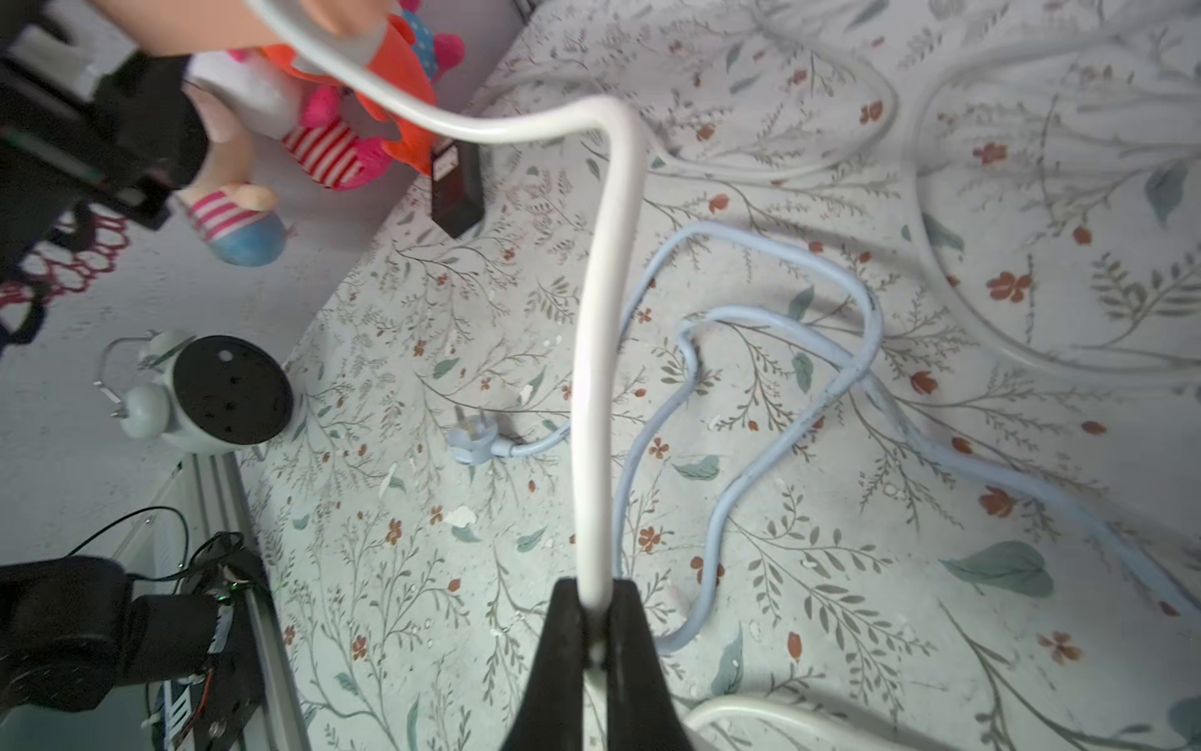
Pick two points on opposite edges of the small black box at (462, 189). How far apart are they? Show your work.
Physical size ≈ 5.8 cm
Edge pixels: (431, 189), (482, 189)
Apparent size = 482 − 431 = 51 px
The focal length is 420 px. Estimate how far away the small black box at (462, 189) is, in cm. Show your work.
Depth = focal length × physical size / apparent size = 420 × 5.8 / 51 = 47.8 cm
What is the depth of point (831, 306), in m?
0.248
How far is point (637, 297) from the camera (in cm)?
31.4
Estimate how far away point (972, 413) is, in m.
0.197
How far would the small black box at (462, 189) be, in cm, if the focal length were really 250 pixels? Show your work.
Depth = focal length × physical size / apparent size = 250 × 5.8 / 51 = 28.4 cm
